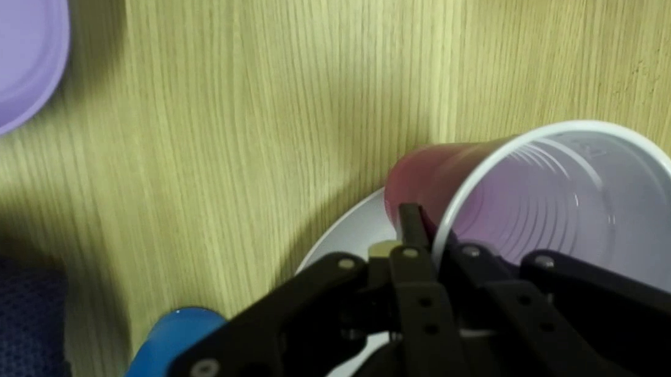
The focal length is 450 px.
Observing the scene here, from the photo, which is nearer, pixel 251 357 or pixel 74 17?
pixel 251 357

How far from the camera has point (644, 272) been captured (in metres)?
0.17

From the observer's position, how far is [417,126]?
28.4 centimetres

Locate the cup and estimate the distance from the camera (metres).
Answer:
(564, 197), 0.198 metres

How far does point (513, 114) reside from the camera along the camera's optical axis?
0.29m

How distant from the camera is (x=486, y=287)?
103 mm

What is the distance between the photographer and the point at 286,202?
282mm

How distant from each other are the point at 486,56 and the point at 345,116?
3.82 inches

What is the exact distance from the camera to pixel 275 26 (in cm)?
24.9

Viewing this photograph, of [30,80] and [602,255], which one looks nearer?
[602,255]

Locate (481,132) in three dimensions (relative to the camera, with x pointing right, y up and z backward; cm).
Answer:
(9.6, 3.7, -29.4)

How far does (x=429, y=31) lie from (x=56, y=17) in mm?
201

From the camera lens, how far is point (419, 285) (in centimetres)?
10.1

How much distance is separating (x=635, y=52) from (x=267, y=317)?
31.6 centimetres

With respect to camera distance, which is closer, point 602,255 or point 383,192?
point 602,255

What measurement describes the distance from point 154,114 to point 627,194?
0.23m

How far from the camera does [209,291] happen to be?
292 mm

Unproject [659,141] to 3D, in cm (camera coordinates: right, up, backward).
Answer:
(23.5, 3.4, -32.2)
